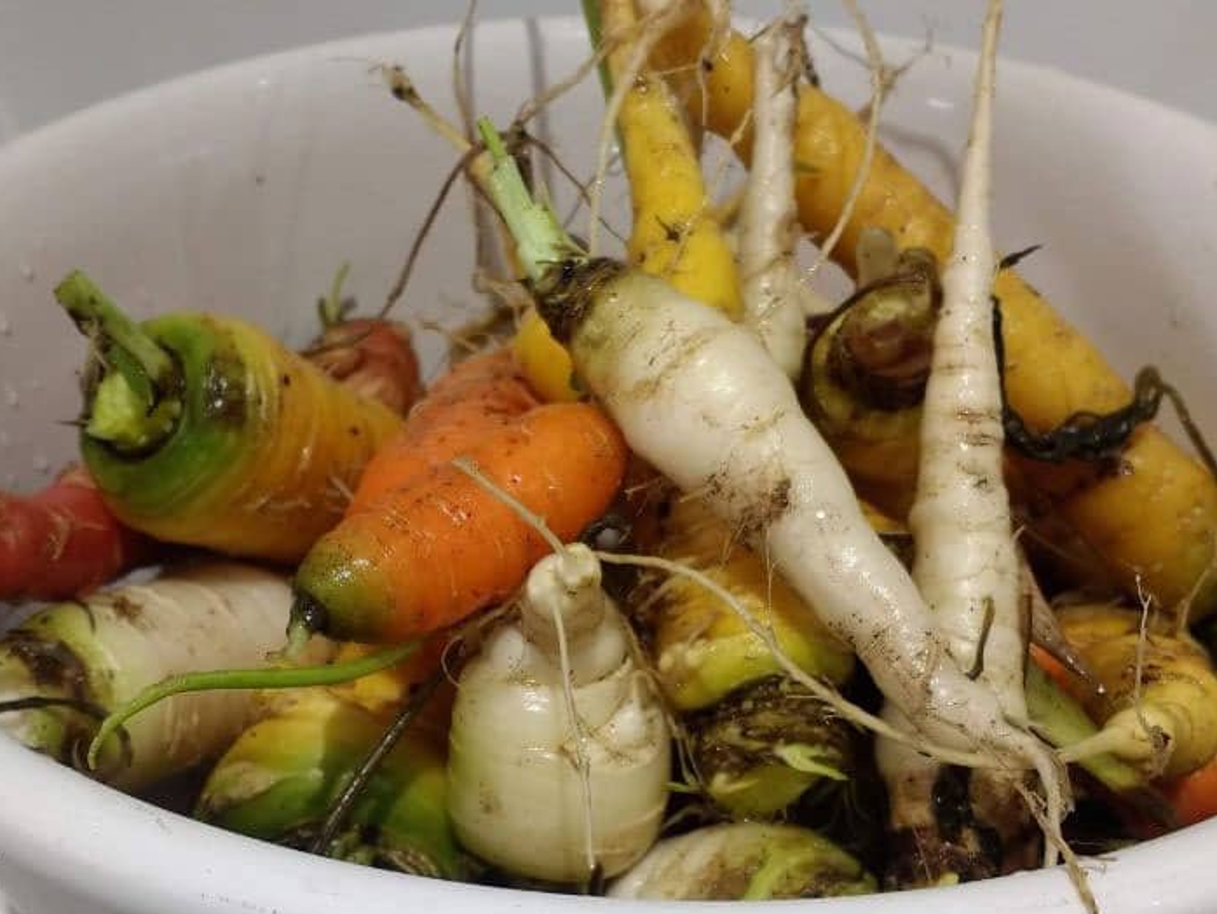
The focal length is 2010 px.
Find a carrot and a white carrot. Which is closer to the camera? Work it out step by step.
Carrot: pixel (217, 429), depth ~ 42.3 cm
White carrot: pixel (754, 466), depth ~ 38.4 cm
Compare the depths: 38.4 < 42.3
Answer: white carrot
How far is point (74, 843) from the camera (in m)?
0.328
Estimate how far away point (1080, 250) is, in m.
0.484
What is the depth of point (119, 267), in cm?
48.6
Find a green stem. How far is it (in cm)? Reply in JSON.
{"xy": [248, 682], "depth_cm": 36.9}
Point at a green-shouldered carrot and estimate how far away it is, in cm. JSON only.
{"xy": [124, 663], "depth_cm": 41.3}
